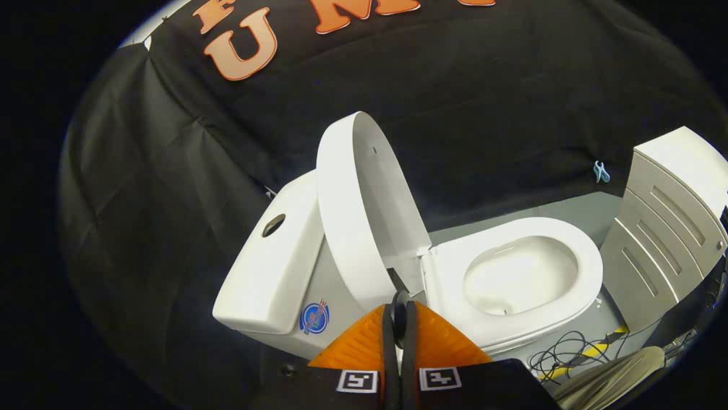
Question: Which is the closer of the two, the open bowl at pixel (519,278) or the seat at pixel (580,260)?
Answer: The seat

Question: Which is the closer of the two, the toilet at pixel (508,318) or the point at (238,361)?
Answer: The toilet at pixel (508,318)

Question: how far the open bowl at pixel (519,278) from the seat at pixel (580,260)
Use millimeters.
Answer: 232 mm

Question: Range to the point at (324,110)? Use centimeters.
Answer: 86.9 cm

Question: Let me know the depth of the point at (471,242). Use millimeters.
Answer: 540 mm

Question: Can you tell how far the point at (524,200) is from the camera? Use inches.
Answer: 41.3 in

